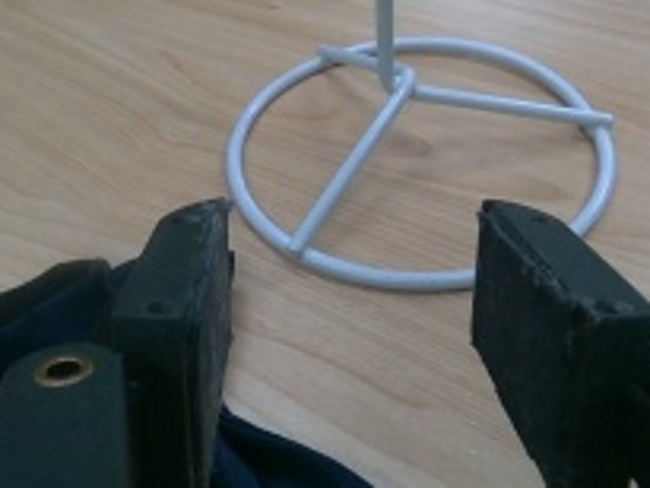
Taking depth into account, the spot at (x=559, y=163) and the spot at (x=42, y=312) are 0.175 m apart.
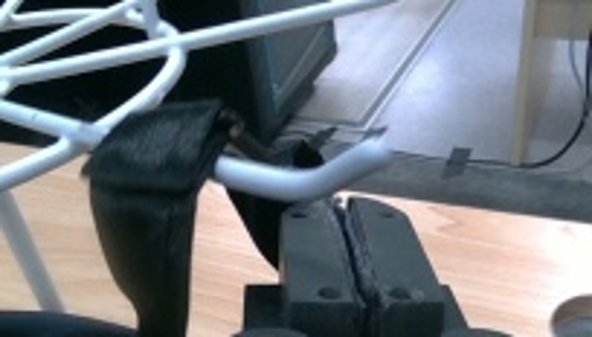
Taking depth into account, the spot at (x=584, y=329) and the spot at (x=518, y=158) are 1.320 m apart.
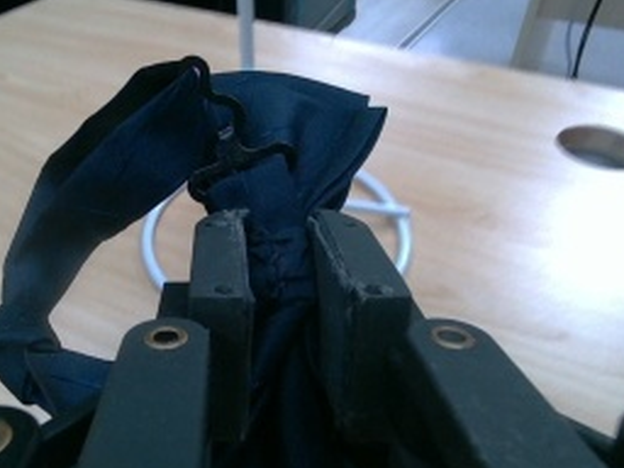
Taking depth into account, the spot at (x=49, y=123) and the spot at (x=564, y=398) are 0.342 m apart.
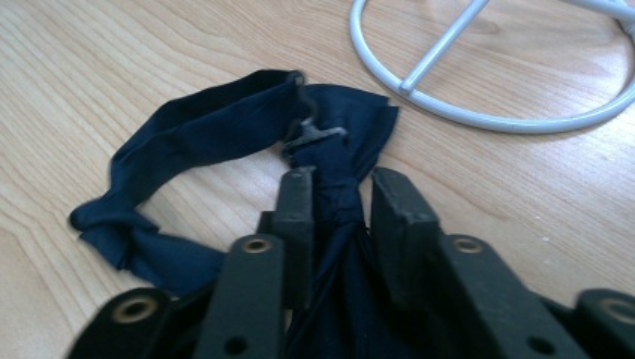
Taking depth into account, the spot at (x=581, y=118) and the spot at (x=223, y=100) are 0.137 m apart.
